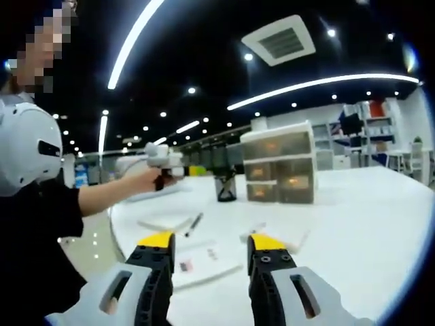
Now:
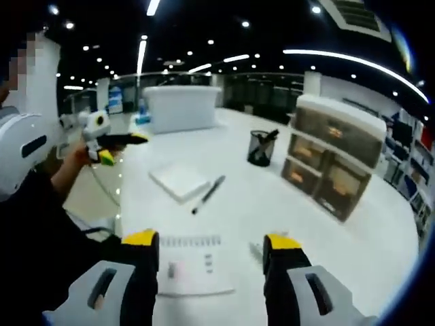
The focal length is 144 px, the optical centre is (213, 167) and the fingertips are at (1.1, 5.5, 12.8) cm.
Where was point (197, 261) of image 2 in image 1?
[202, 255]
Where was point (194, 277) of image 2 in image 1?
[203, 266]
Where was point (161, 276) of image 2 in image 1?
[176, 271]
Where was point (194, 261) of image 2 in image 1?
[199, 256]
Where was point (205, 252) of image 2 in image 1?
[207, 248]
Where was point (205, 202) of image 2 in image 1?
[194, 228]
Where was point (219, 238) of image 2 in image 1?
[215, 241]
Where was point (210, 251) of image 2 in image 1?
[211, 247]
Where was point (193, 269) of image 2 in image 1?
[200, 261]
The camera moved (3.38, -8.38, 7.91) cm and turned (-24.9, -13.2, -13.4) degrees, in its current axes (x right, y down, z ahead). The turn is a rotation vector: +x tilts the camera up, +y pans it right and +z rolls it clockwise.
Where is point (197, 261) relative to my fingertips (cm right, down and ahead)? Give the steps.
Same point in image 1: (202, 255)
Lens distortion: large, but it has little effect on this depth
Without the rotation = (202, 255) rotated by (24.9, 13.2, 13.4) degrees = (224, 183)
Parallax in y = 183 − 261 = -78 px
Pixels from centre = 183 − 167 = 16 px
Depth = (focal length × move down − pixels from centre × move ahead) ÷ parallax = (144 × (-8.38) − 16 × 7.91) ÷ (-78) = (-1206.72 − 126.56) ÷ (-78) = -1333.28 ÷ (-78) = 17.1 cm
Right of the camera ≈ -2.2 cm
Down from the camera ≈ 13.2 cm
From the fingertips = (right, down, depth) − fingertips = (-2.2, 13.2, 17.1) − (1.1, 5.5, 12.8) = (-3.3, 7.7, 4.3) cm
Is that point where the fingertips would close? no
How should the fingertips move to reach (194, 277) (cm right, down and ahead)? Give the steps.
Same point in image 1: (203, 266)
Lens distortion: too large to triangulate
Depth ≈ 14.2 cm
Right of the camera ≈ -2.4 cm
Down from the camera ≈ 13.8 cm
From the fingertips = (right, down, depth) − fingertips = (-2.4, 13.8, 14.2) − (1.1, 5.5, 12.8) = (-3.5, 8.3, 1.4) cm
Is that point where the fingertips would close? no
